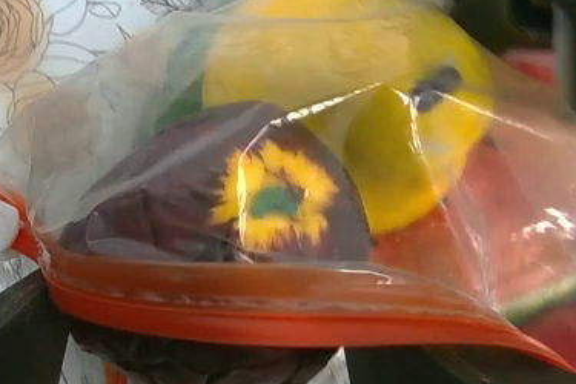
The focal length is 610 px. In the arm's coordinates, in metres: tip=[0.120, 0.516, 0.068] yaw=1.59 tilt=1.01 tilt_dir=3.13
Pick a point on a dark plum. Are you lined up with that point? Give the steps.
Dark plum: pixel (209, 205)
Going straight down, the gripper lands at: (203, 274)
Offset right in the image ≈ -0.001 m
Offset up in the image ≈ 0.012 m
Image right, in the arm's axes = (cos(yaw), sin(yaw)) = (cos(1.59), sin(1.59)) = (-0.019, 1.000)
Image up, in the arm's axes = (-sin(yaw), cos(yaw)) = (-1.000, -0.019)
Move = offset right × image right + offset up × image up = -0.001 × (-0.019, 1.000) + 0.012 × (-1.000, -0.019) = (-0.012, -0.001) m
Target = tip + move = (0.120, 0.516) + (-0.012, -0.001) = (0.108, 0.515) m
Length of the move = √((-0.012)² + (-0.001)²) = 0.012 m
Lined up (within 0.02 m)? 0.012 < 0.02, so yes
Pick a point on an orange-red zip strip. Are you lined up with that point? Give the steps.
Orange-red zip strip: pixel (286, 306)
Going straight down, the gripper lands at: (203, 274)
Offset right in the image ≈ 0.011 m
Offset up in the image ≈ -0.006 m
Image right, in the arm's axes = (cos(yaw), sin(yaw)) = (cos(1.59), sin(1.59)) = (-0.019, 1.000)
Image up, in the arm's axes = (-sin(yaw), cos(yaw)) = (-1.000, -0.019)
Move = offset right × image right + offset up × image up = 0.011 × (-0.019, 1.000) + (-0.006) × (-1.000, -0.019) = (0.006, 0.011) m
Target = tip + move = (0.120, 0.516) + (0.006, 0.011) = (0.126, 0.527) m
Length of the move = √(0.006² + 0.011²) = 0.013 m
Lined up (within 0.02 m)? 0.013 < 0.02, so yes
